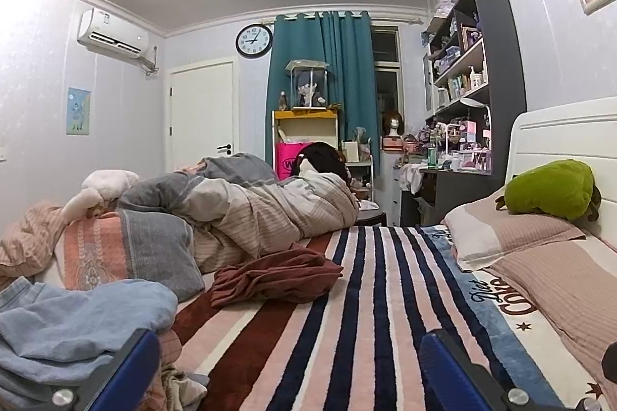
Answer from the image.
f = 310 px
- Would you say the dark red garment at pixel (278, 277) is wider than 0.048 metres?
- yes
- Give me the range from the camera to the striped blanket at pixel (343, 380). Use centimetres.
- Roughly 42.3 centimetres from the viewpoint.
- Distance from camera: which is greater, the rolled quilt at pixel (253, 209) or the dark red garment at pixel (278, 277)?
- Looks like the rolled quilt.
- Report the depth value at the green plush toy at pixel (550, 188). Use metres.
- That's 0.727 metres.
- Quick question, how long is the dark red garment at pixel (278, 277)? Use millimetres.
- Roughly 309 millimetres.
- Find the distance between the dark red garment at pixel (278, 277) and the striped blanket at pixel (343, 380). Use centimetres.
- It's about 28.9 centimetres.
